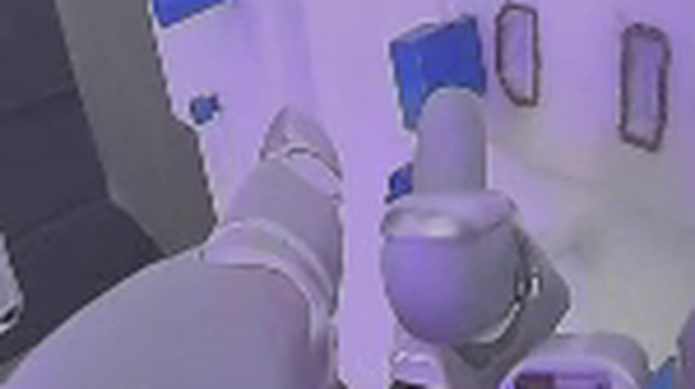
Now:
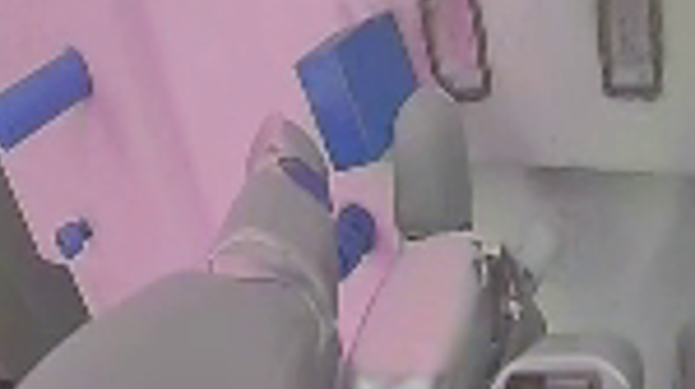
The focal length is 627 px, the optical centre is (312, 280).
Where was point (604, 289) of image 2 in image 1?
[603, 290]
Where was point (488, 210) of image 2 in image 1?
[526, 196]
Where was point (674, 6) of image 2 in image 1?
[679, 88]
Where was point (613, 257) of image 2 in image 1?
[613, 266]
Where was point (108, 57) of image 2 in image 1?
out of view
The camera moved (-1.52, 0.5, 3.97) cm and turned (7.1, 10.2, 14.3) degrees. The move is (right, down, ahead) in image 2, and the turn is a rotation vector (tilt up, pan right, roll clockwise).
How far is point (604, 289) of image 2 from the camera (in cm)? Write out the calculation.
Match in image 1: (603, 290)
Lens distortion: too large to triangulate
Estimated depth ≈ 13.4 cm
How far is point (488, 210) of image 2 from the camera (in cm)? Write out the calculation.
Match in image 1: (526, 196)
Lens distortion: too large to triangulate
Estimated depth ≈ 14.3 cm
